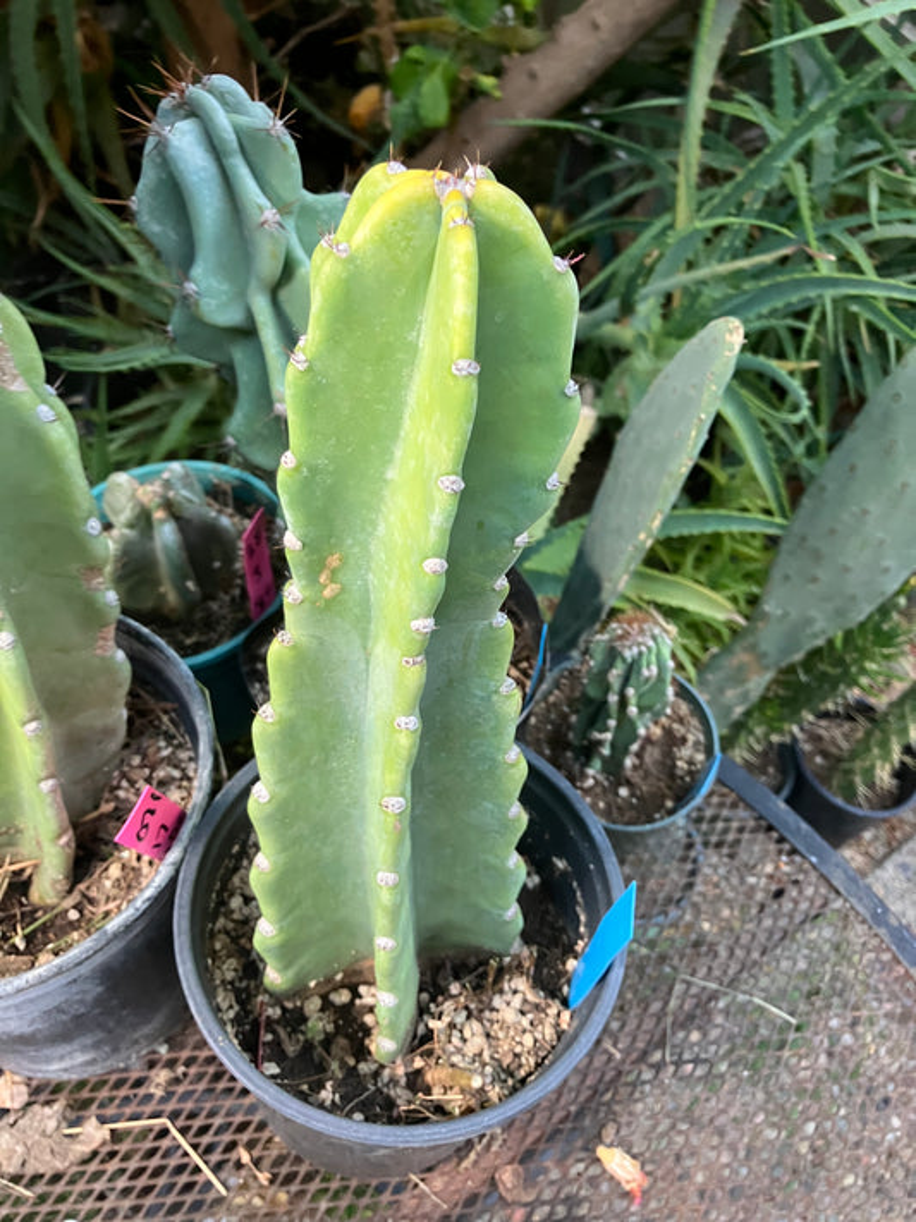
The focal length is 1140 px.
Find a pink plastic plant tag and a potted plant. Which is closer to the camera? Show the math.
Pink plastic plant tag: pixel (258, 566), depth ~ 63.4 cm
Potted plant: pixel (403, 650), depth ~ 35.7 cm
Compare the depths: 35.7 < 63.4
Closer: potted plant
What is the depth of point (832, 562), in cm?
66.3
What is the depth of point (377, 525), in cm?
37.3
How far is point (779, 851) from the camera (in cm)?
68.2
